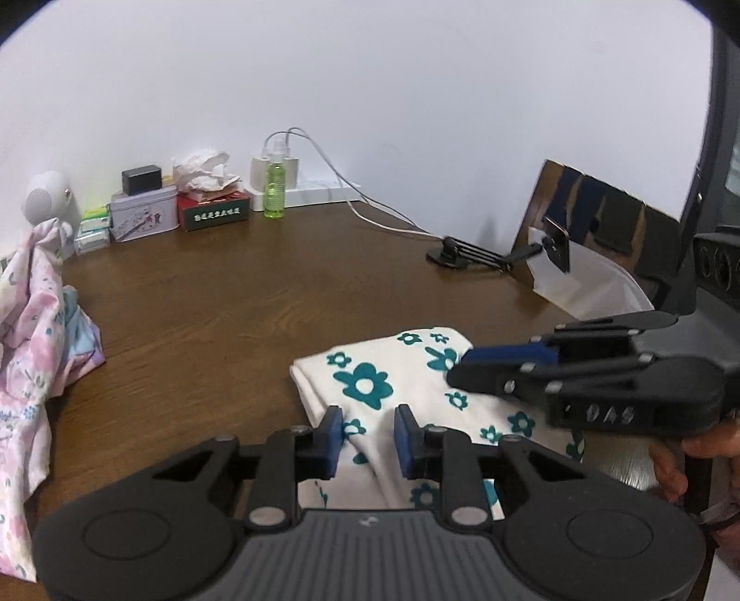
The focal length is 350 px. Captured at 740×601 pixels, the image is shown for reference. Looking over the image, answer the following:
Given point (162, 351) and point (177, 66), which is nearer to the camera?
point (162, 351)

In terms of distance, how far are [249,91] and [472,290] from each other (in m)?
0.472

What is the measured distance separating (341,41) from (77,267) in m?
0.573

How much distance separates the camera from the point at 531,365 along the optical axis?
0.158 meters

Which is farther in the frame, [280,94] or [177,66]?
[280,94]

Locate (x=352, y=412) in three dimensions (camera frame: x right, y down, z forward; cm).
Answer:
(-0.8, 3.8, 15.8)

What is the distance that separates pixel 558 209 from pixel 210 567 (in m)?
0.903

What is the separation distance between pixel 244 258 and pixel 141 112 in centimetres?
31.2

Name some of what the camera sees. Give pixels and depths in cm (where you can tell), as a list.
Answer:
- white sheet (588, 258): 57.8 cm
- brown wooden table (231, 301): 31.5 cm
- green bottle (274, 184): 48.9 cm
- crumpled pink floral garment (33, 333)
- black phone stand (481, 254): 47.5 cm

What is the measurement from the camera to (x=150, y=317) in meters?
0.276

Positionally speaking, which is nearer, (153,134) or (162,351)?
(162,351)

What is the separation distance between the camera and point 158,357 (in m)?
0.240

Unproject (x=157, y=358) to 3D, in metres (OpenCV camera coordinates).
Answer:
(-0.169, 0.022, 0.238)

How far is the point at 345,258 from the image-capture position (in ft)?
1.381

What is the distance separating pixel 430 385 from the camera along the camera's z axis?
0.181m

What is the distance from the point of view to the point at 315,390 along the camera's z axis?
17.3 centimetres

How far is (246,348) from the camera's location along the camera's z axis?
0.265 metres

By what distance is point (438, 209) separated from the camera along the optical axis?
34.23 inches
